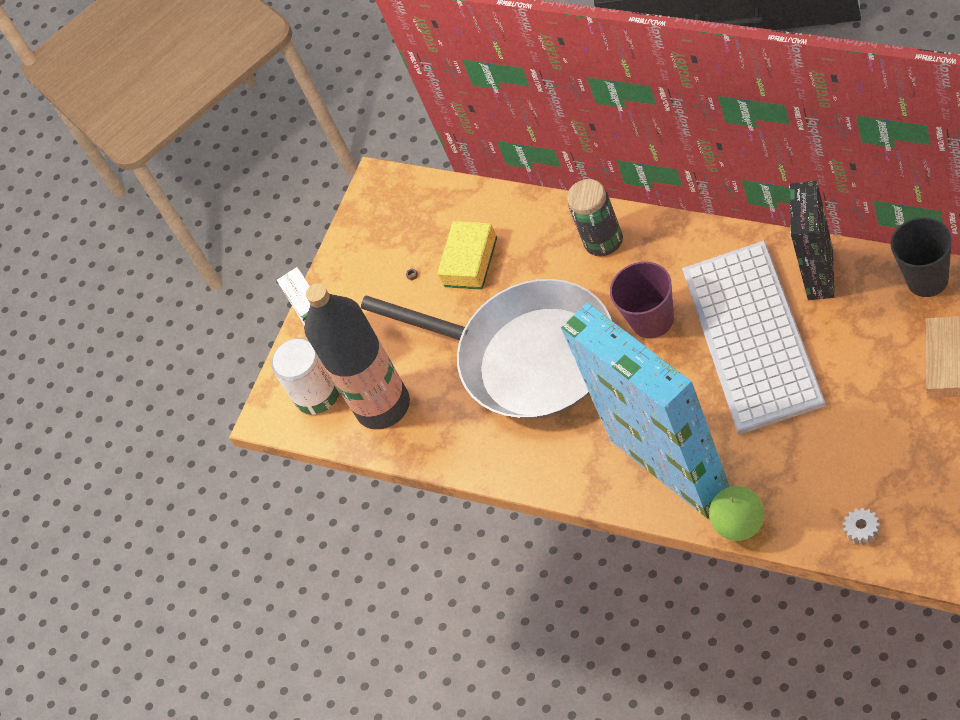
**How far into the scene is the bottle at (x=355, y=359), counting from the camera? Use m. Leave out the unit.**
3.16

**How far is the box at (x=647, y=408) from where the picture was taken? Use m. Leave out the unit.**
2.91

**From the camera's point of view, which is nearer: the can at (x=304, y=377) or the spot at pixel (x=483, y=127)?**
can at (x=304, y=377)

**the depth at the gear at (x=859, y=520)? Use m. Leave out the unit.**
3.02

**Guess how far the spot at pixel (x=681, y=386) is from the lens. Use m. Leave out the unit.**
2.85

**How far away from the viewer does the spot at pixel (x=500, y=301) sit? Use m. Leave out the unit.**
3.34

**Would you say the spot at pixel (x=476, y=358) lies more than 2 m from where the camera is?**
Yes.

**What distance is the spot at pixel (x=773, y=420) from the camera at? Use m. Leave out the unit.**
3.14

